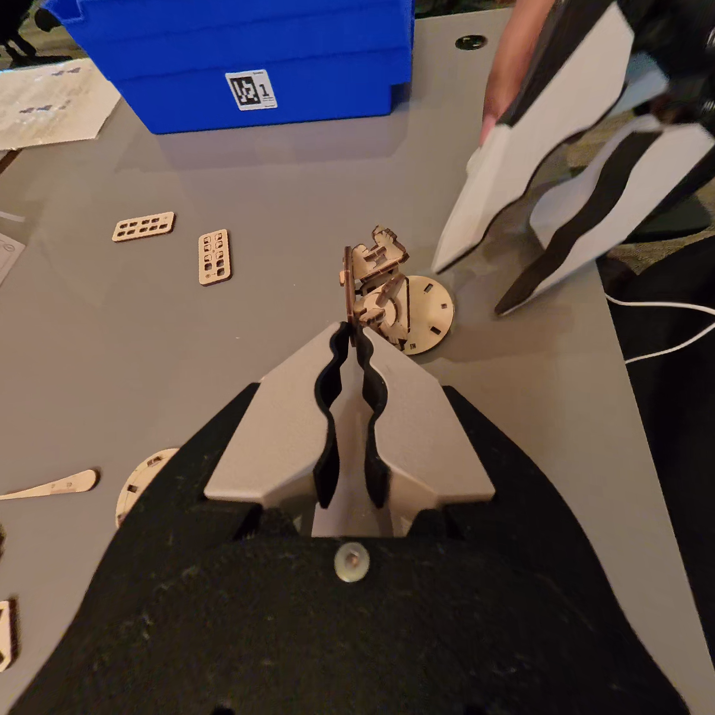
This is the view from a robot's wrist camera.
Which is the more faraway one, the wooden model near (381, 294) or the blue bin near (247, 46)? The farther one is the blue bin.
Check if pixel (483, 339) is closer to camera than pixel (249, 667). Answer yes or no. No
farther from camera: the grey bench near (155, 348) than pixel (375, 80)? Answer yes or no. No
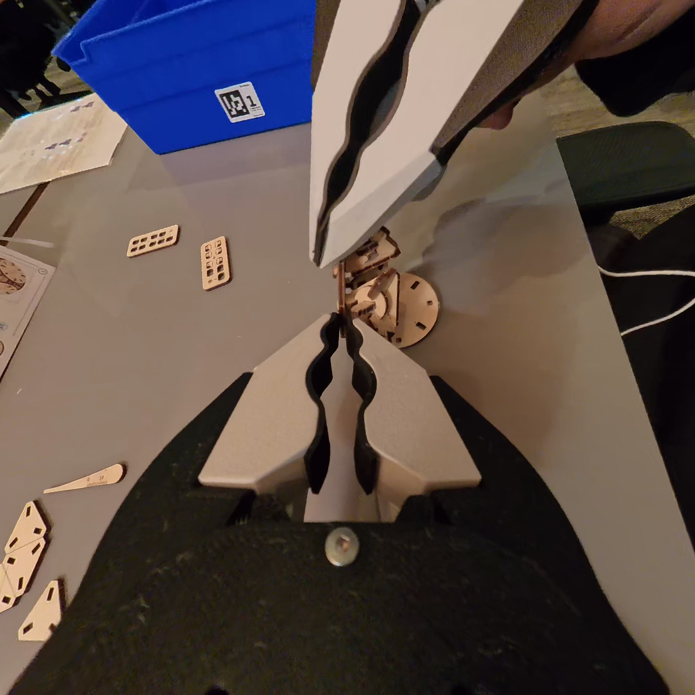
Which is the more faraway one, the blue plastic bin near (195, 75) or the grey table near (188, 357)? The farther one is the blue plastic bin.
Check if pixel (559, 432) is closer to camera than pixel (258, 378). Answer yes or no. No
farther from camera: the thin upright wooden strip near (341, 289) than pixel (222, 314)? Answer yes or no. No
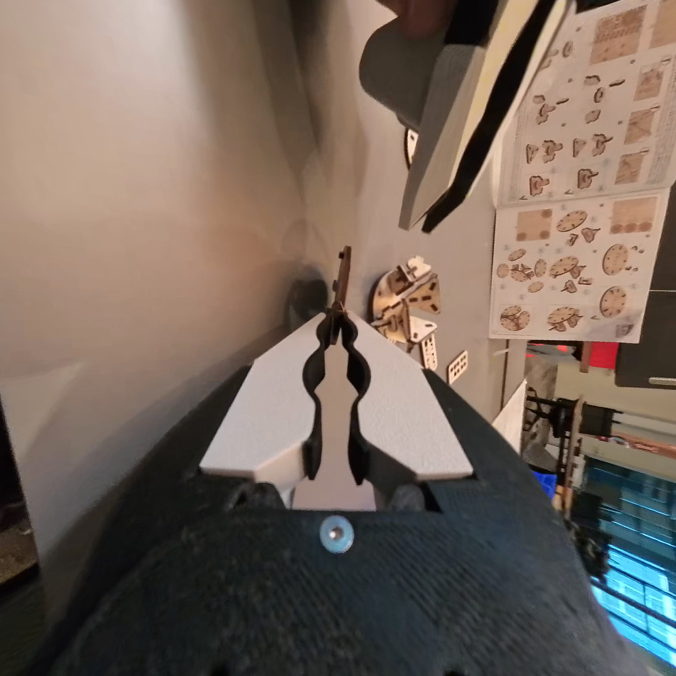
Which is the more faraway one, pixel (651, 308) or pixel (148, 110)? The farther one is pixel (651, 308).
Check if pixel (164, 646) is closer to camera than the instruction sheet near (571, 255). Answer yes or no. Yes
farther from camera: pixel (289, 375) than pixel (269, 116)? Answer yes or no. No
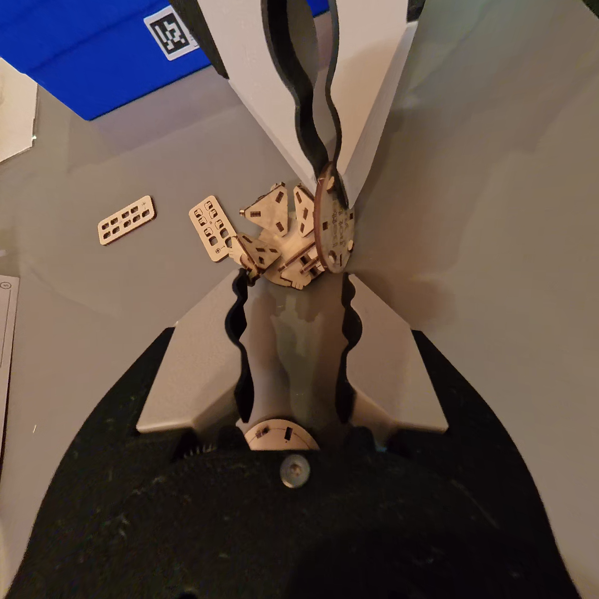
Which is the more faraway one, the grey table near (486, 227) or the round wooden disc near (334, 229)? The farther one is the grey table.
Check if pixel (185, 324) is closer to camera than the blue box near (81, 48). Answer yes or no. Yes
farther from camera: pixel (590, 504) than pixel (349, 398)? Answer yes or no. Yes
